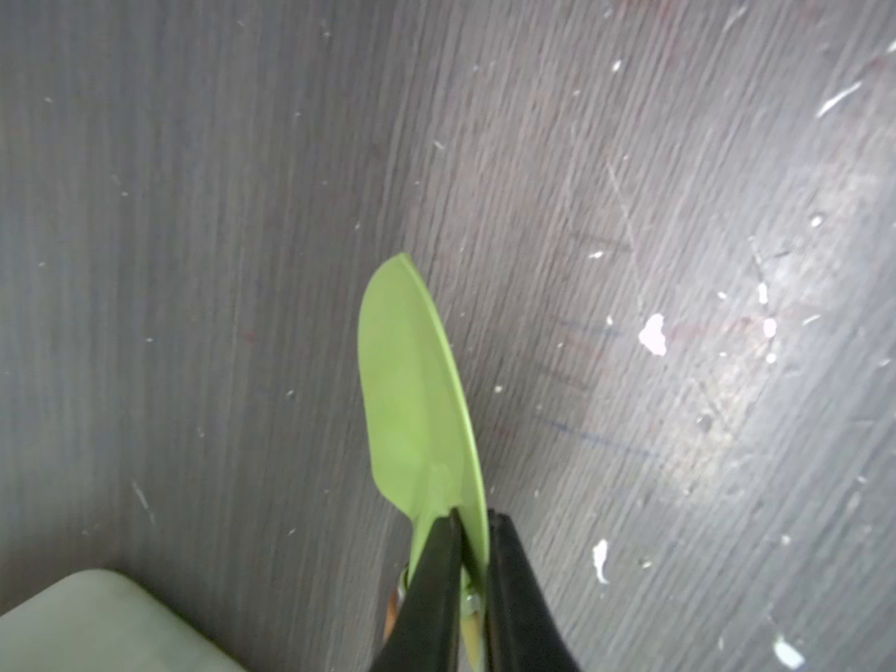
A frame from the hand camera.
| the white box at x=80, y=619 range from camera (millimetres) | 179 |
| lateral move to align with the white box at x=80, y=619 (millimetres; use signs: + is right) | -182 |
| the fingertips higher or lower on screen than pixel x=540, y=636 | higher |
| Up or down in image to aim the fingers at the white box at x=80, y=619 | down |
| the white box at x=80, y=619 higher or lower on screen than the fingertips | lower |
